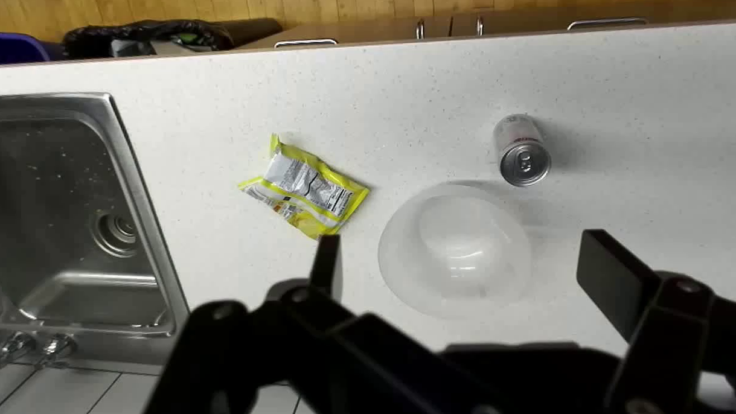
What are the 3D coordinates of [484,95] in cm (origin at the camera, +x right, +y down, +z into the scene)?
(14.7, -14.1, 55.5)

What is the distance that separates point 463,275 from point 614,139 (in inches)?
11.07

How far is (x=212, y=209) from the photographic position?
71.3 cm

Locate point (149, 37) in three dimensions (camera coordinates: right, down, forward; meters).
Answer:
(-0.612, -0.477, 1.254)

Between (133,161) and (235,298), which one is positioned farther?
(235,298)

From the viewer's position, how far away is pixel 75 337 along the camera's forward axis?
0.94 meters

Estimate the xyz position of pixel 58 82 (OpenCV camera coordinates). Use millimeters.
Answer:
(-462, -186, 671)

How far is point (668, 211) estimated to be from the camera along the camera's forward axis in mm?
580

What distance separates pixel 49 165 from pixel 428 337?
2.412 ft

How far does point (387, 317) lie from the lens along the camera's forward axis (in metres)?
0.75

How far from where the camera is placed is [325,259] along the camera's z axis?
13.7cm

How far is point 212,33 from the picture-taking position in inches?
47.78

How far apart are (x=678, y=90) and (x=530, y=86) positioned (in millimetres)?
168

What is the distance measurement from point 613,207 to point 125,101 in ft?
2.33

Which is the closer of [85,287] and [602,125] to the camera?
[602,125]

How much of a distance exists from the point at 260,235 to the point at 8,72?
0.45 metres

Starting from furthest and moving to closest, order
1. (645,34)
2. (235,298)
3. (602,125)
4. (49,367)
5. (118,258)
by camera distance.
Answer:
1. (49,367)
2. (118,258)
3. (235,298)
4. (602,125)
5. (645,34)

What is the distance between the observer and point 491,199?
61.2 centimetres

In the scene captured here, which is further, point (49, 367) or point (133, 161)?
point (49, 367)

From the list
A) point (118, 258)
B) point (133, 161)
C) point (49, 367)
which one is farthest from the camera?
point (49, 367)

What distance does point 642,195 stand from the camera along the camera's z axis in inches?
22.75

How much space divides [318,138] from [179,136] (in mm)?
216

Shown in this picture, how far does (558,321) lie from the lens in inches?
27.31
